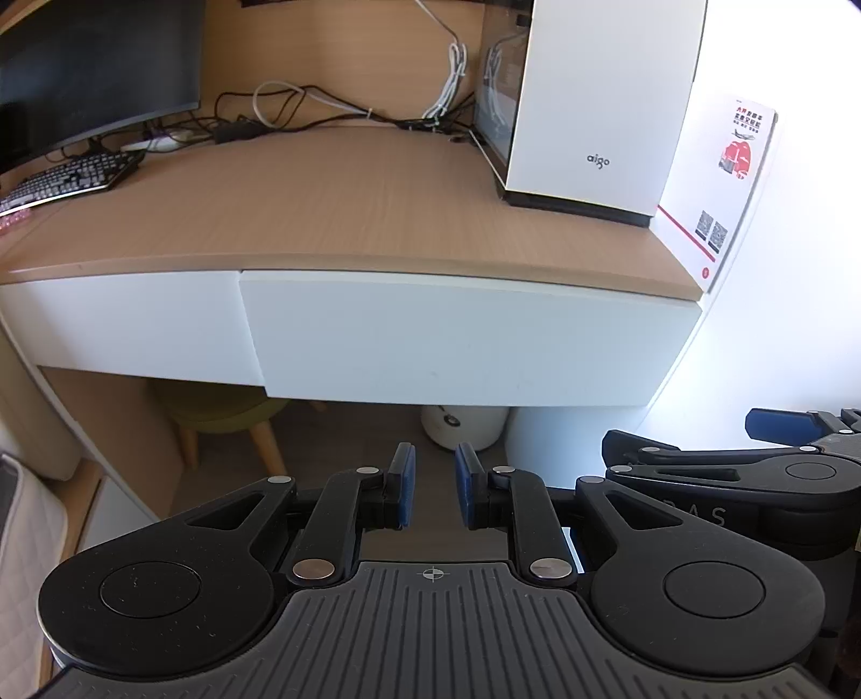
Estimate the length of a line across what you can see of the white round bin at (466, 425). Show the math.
Real size ≈ 22.3 cm
Edges: (422, 428), (504, 429)
Size in the image = √((504 − 422)² + (429 − 428)²) = 82 px
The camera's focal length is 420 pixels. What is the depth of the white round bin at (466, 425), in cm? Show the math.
Distance = focal length × real size / size in the image = 420 × 22.3 / 82 = 114.2 cm
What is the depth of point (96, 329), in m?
0.38
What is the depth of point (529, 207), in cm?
45.9
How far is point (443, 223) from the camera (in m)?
0.39
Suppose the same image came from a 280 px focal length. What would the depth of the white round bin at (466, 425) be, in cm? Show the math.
Distance = focal length × real size / size in the image = 280 × 22.3 / 82 = 76.1 cm
